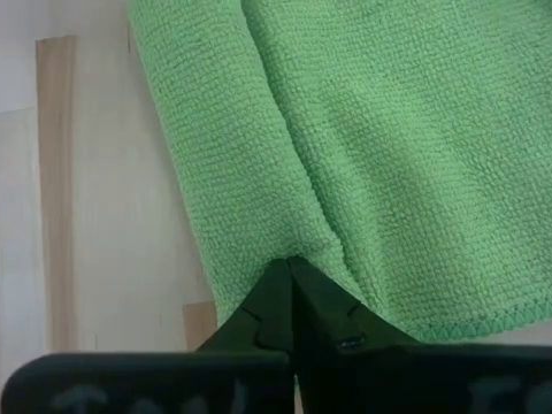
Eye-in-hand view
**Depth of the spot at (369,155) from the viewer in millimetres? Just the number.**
116

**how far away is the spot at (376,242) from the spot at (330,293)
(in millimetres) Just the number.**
36

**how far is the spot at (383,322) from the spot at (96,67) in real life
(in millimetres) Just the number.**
112

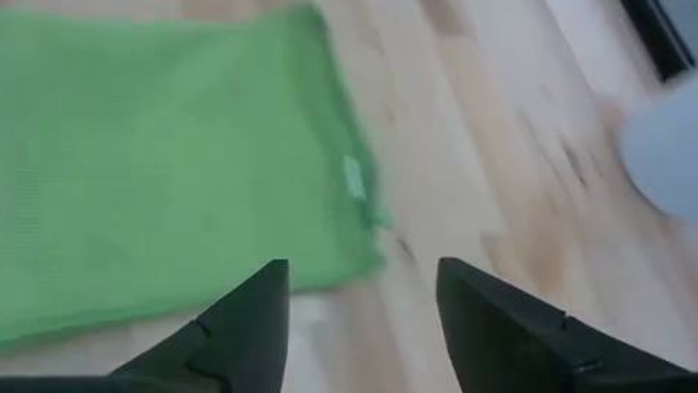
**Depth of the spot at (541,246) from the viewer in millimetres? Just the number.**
306

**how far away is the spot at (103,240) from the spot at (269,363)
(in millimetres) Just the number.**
164

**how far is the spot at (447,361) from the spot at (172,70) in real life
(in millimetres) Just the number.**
217

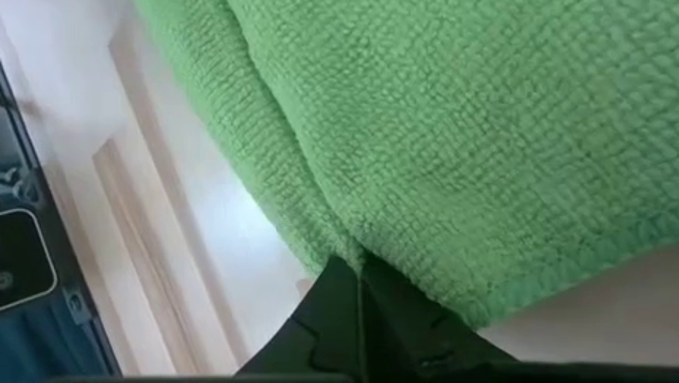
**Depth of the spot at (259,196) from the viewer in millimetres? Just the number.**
116

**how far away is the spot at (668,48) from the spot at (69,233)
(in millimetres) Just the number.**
234

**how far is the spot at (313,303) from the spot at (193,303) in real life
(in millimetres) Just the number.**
100

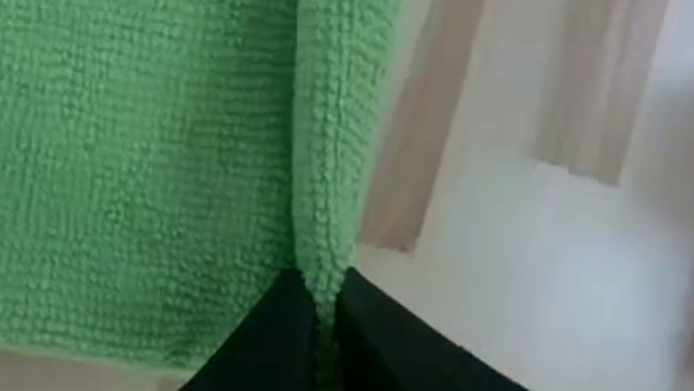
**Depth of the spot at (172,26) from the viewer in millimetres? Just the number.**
112

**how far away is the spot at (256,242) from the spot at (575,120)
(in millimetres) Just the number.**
80

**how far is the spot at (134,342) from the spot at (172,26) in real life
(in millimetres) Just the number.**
56

